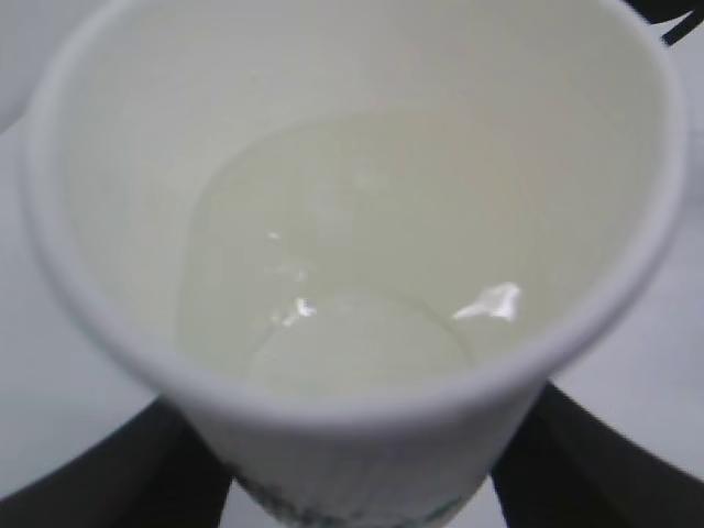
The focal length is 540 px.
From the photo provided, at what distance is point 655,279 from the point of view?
310 millimetres

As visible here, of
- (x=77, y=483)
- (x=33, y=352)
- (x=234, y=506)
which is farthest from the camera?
(x=33, y=352)

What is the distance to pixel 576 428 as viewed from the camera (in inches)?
3.35

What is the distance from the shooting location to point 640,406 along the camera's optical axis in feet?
0.859

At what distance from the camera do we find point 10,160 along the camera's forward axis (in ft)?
1.399

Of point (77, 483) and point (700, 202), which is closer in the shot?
point (77, 483)

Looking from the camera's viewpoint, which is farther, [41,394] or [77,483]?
[41,394]

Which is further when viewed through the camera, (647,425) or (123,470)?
(647,425)

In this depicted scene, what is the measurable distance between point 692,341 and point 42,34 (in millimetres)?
595

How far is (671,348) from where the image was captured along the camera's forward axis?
0.926ft

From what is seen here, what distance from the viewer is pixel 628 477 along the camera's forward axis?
7.3 centimetres

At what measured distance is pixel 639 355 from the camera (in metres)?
0.280

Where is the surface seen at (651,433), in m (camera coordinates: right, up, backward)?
(0.139, -0.087, -0.253)

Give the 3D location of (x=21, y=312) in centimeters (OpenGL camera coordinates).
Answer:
(-19.4, -3.9, -32.1)

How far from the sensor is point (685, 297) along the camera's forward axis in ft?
0.998

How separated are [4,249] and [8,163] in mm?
101

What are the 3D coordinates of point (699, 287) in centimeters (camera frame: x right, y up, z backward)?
(19.6, -2.3, -30.8)

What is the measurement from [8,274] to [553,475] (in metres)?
0.358

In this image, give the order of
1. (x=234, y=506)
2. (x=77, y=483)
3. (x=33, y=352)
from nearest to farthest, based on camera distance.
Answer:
(x=77, y=483) < (x=234, y=506) < (x=33, y=352)

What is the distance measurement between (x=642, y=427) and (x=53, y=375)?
0.297 meters

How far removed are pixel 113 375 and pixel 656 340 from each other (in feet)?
0.938

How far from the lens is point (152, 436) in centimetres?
8.6
